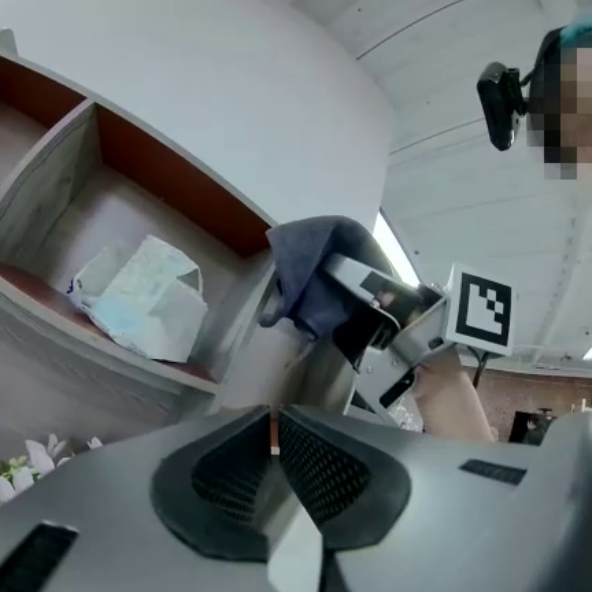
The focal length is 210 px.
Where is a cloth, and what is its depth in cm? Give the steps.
Position in the image: (315, 303)
Endpoints: (322, 336), (333, 217)
Size in pixels = sqrt((333 - 322)**2 + (336 - 217)**2) = 120 px
True size ~ 11.9 cm
Depth = focal length * true size / size in pixels = 210 * 11.9 / 120 = 20.8 cm
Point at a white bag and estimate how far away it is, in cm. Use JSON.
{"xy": [139, 300], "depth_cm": 16.9}
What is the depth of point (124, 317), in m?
0.162
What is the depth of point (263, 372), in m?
0.405
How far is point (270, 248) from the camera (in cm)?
30.0
